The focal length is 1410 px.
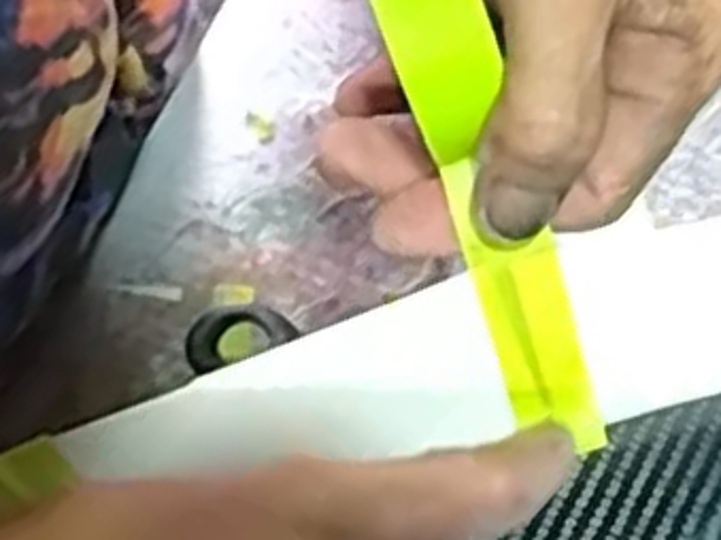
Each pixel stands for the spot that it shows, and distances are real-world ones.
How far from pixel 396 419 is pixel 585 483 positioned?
0.157 feet

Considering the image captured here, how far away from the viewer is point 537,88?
0.243 meters

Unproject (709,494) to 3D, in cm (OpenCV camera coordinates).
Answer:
(7.6, 4.9, 30.6)

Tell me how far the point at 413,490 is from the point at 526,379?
0.049 metres

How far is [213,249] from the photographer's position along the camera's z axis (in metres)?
0.670

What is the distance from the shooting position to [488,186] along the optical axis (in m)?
0.261

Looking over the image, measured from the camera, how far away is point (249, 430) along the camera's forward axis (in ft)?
0.966

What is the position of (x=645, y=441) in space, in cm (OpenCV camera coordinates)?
(6.5, 3.9, 32.0)

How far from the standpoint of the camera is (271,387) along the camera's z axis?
28.9cm

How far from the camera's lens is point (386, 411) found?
300 mm

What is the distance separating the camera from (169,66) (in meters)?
0.771

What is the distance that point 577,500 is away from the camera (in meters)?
0.316

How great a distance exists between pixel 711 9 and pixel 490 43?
0.045 m

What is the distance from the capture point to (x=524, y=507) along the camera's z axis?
0.270 meters

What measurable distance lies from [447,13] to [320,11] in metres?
0.448

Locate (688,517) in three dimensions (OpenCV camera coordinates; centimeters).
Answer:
(7.2, 5.4, 30.5)
